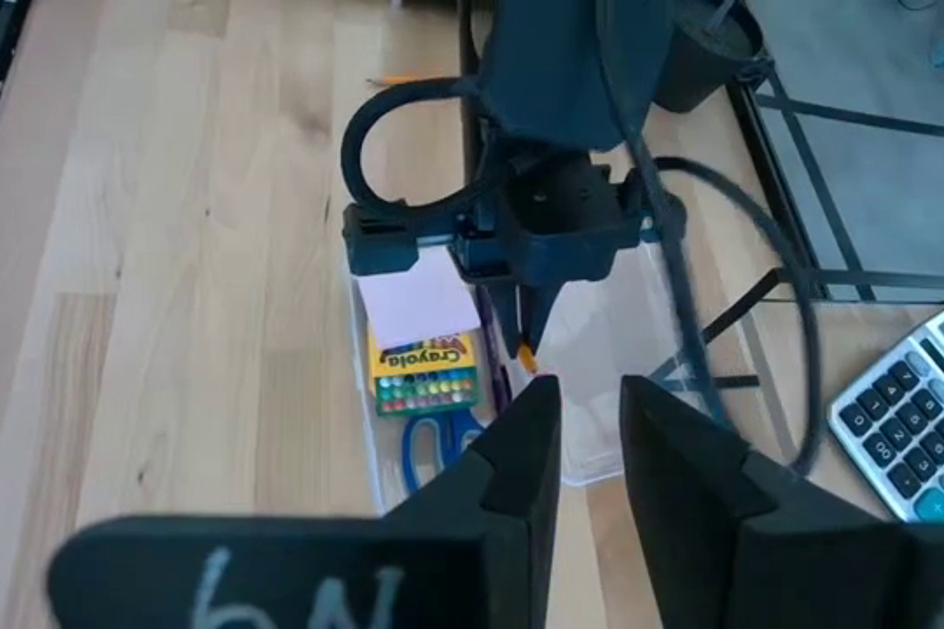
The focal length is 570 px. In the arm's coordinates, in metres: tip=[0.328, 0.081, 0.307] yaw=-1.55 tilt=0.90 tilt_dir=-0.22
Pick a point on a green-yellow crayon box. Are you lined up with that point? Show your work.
Green-yellow crayon box: at (422, 371)
Where the gripper would land if lowered straight down: (407, 560)
Error right in the picture ≈ -0.007 m, ignoring height (the point only appears right of the landing spot because of the viewpoint)
Error up in the picture ≈ 0.119 m
Picture right, in the arm's axes = (cos(yaw), sin(yaw)) = (cos(-1.55), sin(-1.55)) = (0.021, -1.000)
Picture up, in the arm's axes = (-sin(yaw), cos(yaw)) = (1.000, 0.021)
Move = error right × picture right + error up × picture up = -0.007 × (0.021, -1.000) + 0.119 × (1.000, 0.021) = (0.119, 0.009) m
New position = tip + move = (0.328, 0.081) + (0.119, 0.009) = (0.447, 0.090) m
Length of the move = √(0.119² + 0.009²) = 0.119 m
Lined up (within 0.02 m)? 0.119 ≥ 0.02, so no
